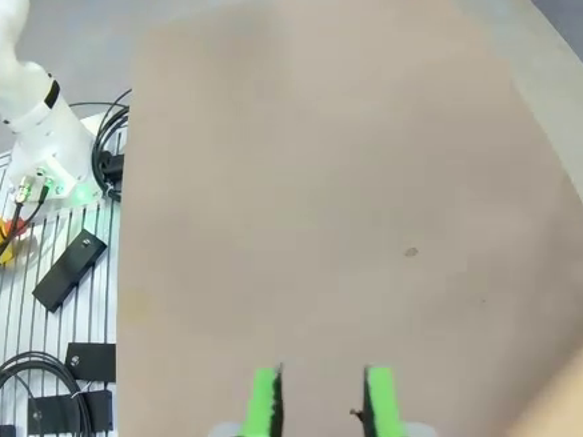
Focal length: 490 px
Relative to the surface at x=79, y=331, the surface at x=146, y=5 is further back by 65.4 inches.
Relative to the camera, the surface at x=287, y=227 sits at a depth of 22.4 inches.
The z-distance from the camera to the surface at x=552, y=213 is 19.6 inches.
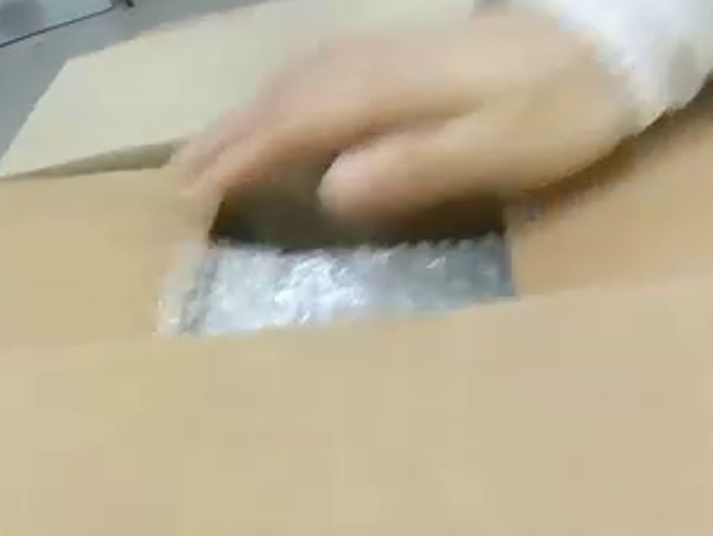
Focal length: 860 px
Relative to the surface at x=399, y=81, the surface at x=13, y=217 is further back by 2.7 inches.
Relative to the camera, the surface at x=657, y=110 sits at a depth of 10.9 inches.
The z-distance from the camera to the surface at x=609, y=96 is 10.7 inches.
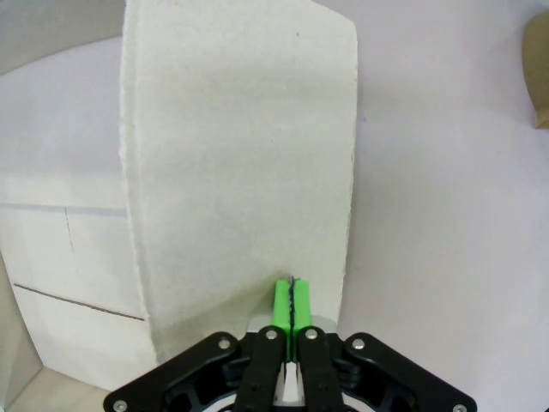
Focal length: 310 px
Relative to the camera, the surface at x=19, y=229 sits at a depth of 9.4 inches.
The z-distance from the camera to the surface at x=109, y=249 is 8.9 inches.
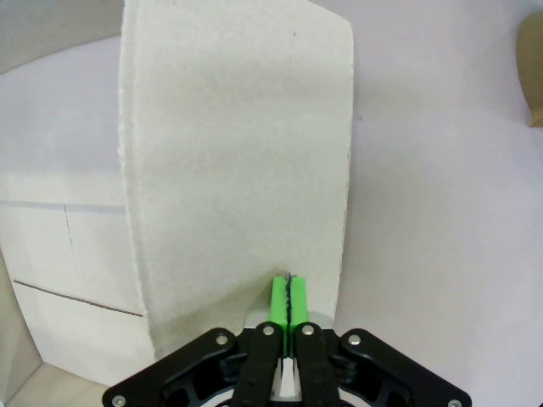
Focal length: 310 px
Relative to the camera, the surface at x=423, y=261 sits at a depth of 7.7 inches.
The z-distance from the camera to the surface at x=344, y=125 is 6.3 inches.
